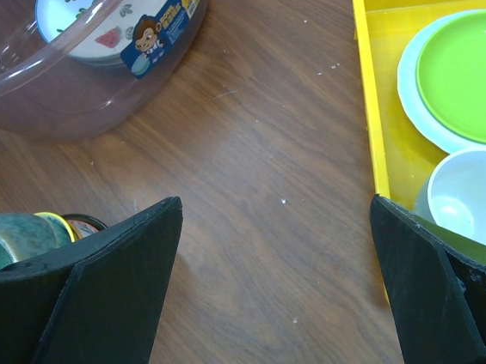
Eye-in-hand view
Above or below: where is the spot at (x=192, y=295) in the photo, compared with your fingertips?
Below
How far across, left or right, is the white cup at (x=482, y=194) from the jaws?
Right 18 cm
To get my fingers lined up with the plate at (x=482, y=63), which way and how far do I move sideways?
Right 21 cm
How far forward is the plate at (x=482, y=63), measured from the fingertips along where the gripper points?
22 cm
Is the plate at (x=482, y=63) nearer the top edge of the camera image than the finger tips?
Yes
